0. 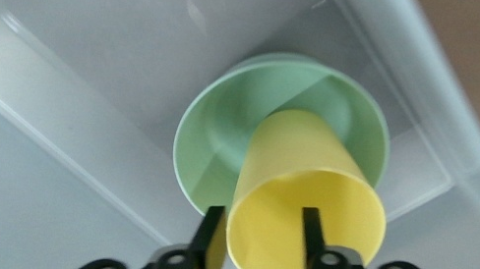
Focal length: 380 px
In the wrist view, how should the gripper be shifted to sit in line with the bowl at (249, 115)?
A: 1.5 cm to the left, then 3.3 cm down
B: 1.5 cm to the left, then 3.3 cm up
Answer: B: 1.5 cm to the left, then 3.3 cm up
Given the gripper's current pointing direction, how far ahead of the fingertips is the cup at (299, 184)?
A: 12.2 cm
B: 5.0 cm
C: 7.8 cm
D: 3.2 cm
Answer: C: 7.8 cm
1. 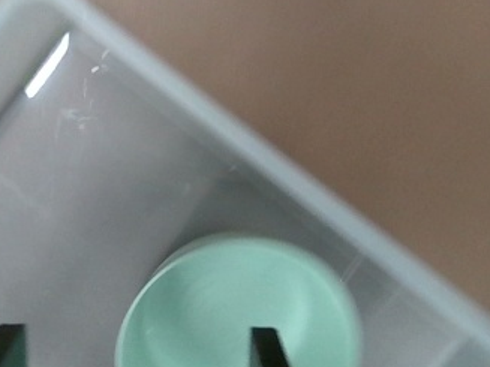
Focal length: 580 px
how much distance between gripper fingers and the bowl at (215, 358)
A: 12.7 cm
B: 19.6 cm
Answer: B: 19.6 cm
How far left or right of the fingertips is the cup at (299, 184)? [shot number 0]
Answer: 1.8 cm to the right
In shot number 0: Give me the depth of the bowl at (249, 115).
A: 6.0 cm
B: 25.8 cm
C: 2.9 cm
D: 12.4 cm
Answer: B: 25.8 cm
